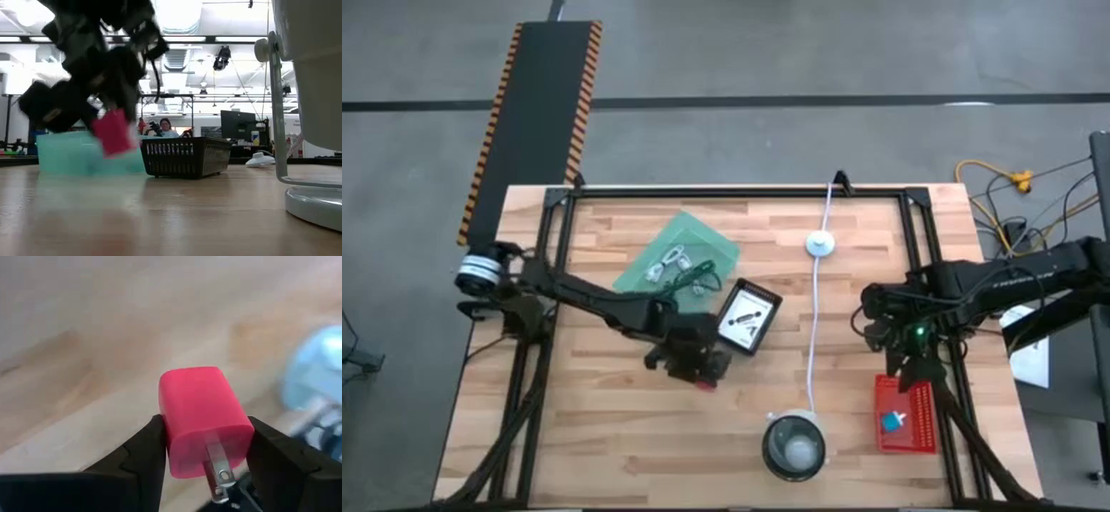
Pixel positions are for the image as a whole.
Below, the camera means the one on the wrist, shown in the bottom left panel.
Input: Estimate the extra distance from the camera to the surface at x=316, y=324 compared with the pink cube-shaped plug at x=203, y=420. Give it in centimetres. Leave out the unit.
Output: 12.1
Input: Estimate the extra distance from the camera to the surface at x=129, y=419 compared with the surface at x=81, y=276. Give it in centimetres. Leave out the unit.
Output: 5.7
Input: Estimate the extra distance from the camera to the surface at x=328, y=339 compared with the prongs at x=218, y=464. Give it in centimetres. Leave out the unit.
Output: 12.7
Input: Estimate the extra distance from the camera to the surface at x=263, y=332 compared with the surface at x=219, y=273. Give it in centimetres. Leave out the unit.
Output: 4.7
